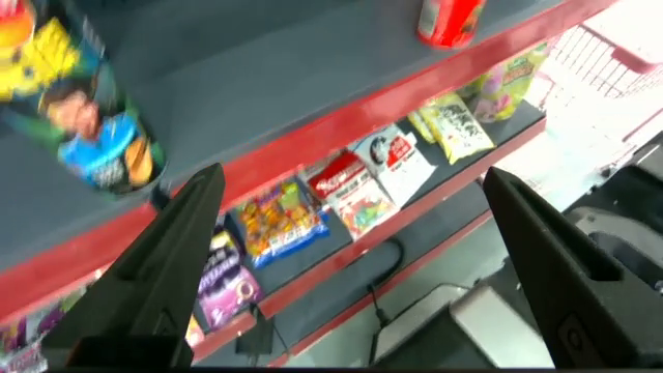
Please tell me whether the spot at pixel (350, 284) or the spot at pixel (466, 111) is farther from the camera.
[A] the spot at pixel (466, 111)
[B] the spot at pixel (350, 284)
[B]

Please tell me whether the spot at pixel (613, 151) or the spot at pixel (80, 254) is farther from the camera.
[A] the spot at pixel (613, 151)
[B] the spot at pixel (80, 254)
[A]

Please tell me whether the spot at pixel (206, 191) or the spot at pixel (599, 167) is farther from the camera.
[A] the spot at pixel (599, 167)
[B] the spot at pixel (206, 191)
[A]

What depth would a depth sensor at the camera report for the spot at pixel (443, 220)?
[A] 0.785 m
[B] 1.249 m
[B]

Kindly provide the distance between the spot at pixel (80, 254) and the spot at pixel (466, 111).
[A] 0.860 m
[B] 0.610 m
[A]

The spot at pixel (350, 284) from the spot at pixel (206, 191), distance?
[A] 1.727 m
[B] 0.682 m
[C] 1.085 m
[C]

